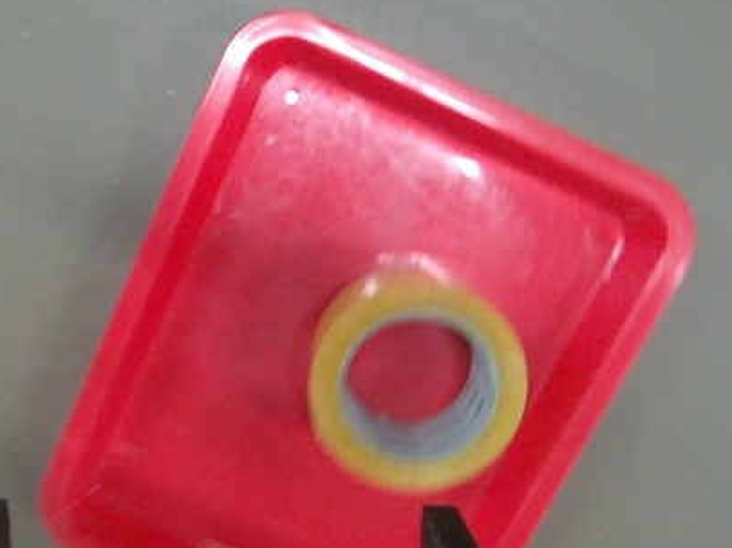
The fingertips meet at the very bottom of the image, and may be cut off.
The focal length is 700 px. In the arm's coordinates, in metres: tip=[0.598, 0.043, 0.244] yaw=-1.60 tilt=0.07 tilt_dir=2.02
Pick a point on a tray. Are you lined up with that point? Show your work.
Tray: pixel (230, 355)
Going straight down, the gripper lands at: (270, 308)
Offset right in the image: about -0.024 m
Offset up in the image: about -0.028 m
Image right, in the arm's axes = (cos(yaw), sin(yaw)) = (cos(-1.60), sin(-1.60)) = (-0.029, -1.000)
Image up, in the arm's axes = (-sin(yaw), cos(yaw)) = (1.000, -0.029)
Move = offset right * image right + offset up * image up = -0.024 * (-0.029, -1.000) + (-0.028) * (1.000, -0.029) = (-0.027, 0.025) m
New position = tip + move = (0.598, 0.043) + (-0.027, 0.025) = (0.571, 0.068) m
Length of the move = sqrt((-0.027)^2 + 0.025^2) = 0.037 m
Lined up (within 0.02 m)? 0.037 >= 0.02, so no
